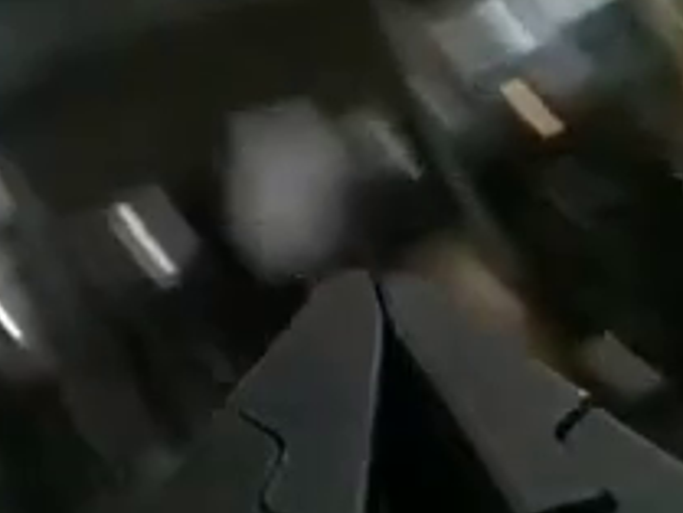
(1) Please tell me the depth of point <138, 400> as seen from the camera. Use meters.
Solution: 3.40 meters
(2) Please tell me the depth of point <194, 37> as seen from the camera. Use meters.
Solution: 3.36 meters
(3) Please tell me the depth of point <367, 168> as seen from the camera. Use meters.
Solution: 3.50 meters
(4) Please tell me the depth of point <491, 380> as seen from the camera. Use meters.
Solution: 0.08 meters
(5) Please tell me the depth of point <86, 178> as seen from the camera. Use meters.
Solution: 3.33 meters
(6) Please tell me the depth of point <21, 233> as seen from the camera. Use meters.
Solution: 3.29 meters
